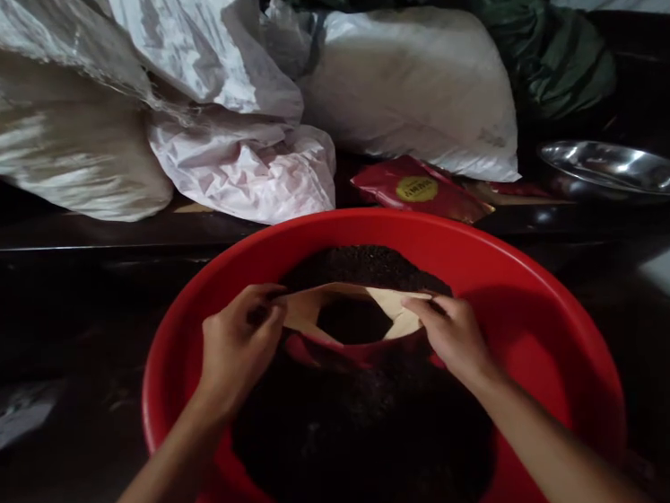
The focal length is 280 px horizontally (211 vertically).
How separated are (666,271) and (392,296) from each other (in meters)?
1.386

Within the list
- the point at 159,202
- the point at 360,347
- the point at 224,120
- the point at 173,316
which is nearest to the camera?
the point at 360,347

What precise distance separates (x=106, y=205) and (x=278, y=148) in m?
0.436

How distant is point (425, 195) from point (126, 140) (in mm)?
685

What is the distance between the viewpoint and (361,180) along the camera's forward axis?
0.713 m

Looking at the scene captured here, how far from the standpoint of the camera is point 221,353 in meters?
0.276

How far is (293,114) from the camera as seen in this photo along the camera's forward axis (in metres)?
0.622

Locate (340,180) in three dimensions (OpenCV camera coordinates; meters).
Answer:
(0.020, -0.330, 0.968)

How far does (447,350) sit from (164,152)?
2.387 feet

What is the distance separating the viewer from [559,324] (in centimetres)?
45.9

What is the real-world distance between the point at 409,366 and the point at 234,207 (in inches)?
23.45

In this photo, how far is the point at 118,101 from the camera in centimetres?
57.3

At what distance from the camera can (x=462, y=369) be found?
0.283 metres

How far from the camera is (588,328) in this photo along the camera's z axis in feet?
1.370

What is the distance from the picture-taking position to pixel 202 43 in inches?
15.06

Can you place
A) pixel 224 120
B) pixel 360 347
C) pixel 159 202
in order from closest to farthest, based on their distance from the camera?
pixel 360 347, pixel 224 120, pixel 159 202

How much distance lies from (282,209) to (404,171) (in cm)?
33.9

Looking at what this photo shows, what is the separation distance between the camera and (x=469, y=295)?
67.4 cm

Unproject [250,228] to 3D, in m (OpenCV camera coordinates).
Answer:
(-0.214, -0.081, 0.738)

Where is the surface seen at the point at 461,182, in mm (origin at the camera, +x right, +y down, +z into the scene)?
(391, -284, 831)

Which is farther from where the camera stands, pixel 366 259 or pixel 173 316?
pixel 366 259

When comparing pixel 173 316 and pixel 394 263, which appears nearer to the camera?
pixel 173 316
